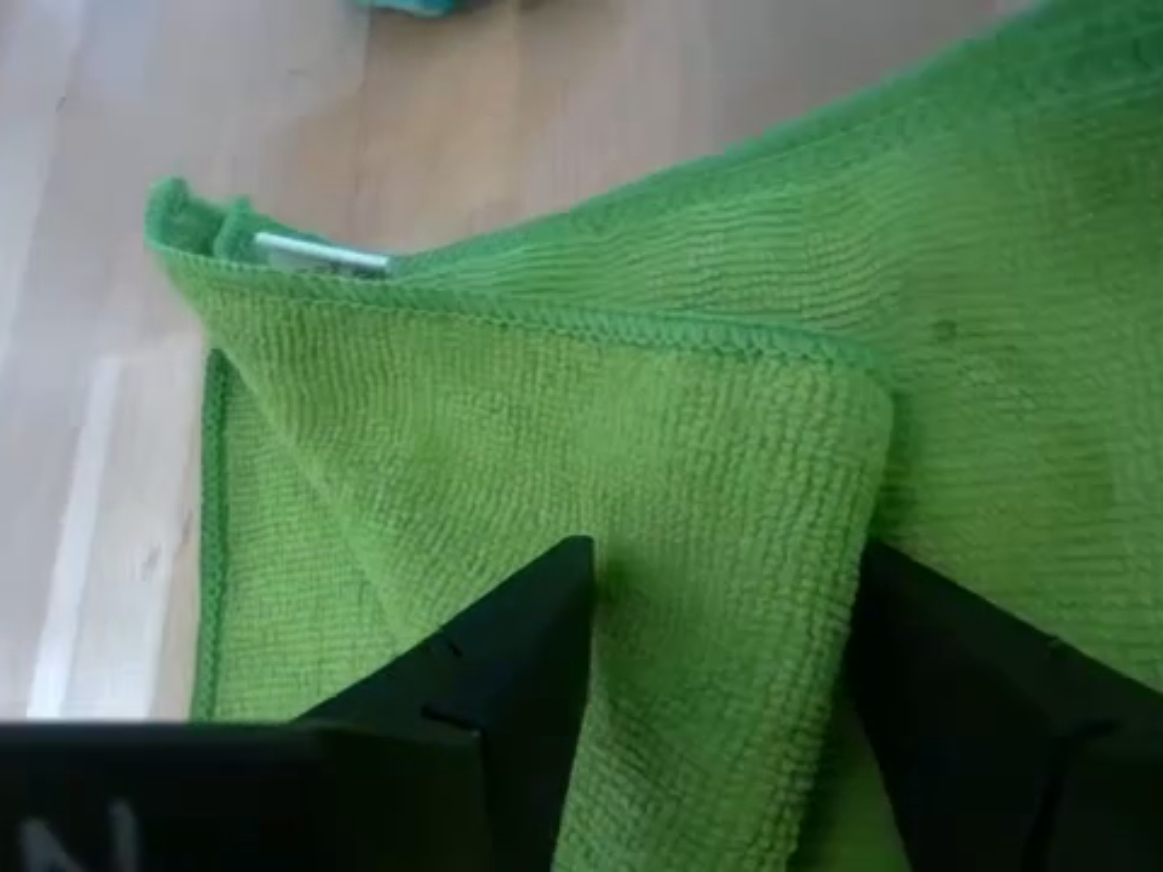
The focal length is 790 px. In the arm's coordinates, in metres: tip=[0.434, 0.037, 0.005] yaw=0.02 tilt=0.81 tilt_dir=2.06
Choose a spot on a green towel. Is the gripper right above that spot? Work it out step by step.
Green towel: pixel (718, 604)
Going straight down, the gripper lands at: (726, 580)
Error right in the picture ~ 0.002 m
Error up in the picture ~ -0.004 m
Picture right, in the arm's axes = (cos(yaw), sin(yaw)) = (cos(0.02), sin(0.02)) = (1.000, 0.020)
Picture up, in the arm's axes = (-sin(yaw), cos(yaw)) = (-0.020, 1.000)
Move = error right * picture right + error up * picture up = 0.002 * (1.000, 0.020) + (-0.004) * (-0.020, 1.000) = (0.002, -0.004) m
Target = tip + move = (0.434, 0.037) + (0.002, -0.004) = (0.436, 0.033) m
Length of the move = sqrt(0.002**2 + (-0.004)**2) = 0.004 m
Lined up (within 0.02 m)? 0.004 < 0.02, so yes
